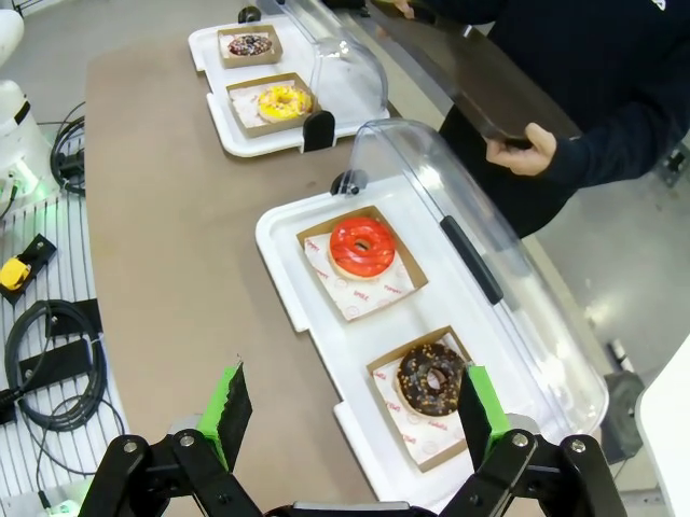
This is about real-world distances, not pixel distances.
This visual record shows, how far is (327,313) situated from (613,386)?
118.7 centimetres

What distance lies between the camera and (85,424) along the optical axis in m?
0.494

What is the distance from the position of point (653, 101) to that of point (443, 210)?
0.443 m

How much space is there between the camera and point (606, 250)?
187.8 cm

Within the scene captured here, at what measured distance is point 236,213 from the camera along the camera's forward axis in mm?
556

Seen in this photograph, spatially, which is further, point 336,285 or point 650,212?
point 650,212

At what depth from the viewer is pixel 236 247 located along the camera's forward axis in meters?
0.532

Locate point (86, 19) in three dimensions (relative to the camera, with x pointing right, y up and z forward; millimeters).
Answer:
(-2101, 2009, 2204)

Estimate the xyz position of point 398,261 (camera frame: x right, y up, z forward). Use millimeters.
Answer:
(73, 8, 535)

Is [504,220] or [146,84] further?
[146,84]

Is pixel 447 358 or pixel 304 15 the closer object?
pixel 447 358

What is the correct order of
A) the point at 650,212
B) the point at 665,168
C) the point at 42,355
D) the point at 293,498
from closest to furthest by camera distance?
1. the point at 293,498
2. the point at 42,355
3. the point at 650,212
4. the point at 665,168

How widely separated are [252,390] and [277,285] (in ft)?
0.439

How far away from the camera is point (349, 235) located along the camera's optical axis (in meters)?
0.520

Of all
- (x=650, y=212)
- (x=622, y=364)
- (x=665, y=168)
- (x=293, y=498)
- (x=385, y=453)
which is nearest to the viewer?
(x=293, y=498)

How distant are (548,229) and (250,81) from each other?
1.733 meters

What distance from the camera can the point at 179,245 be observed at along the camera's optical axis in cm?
51.8

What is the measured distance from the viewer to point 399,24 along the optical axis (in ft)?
1.968

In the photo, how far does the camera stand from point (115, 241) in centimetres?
50.4

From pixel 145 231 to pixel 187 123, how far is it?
234 mm

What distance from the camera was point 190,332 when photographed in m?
0.465

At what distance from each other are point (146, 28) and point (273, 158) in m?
2.522

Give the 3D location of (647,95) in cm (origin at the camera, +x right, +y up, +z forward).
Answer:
(48.2, 27.4, 44.4)
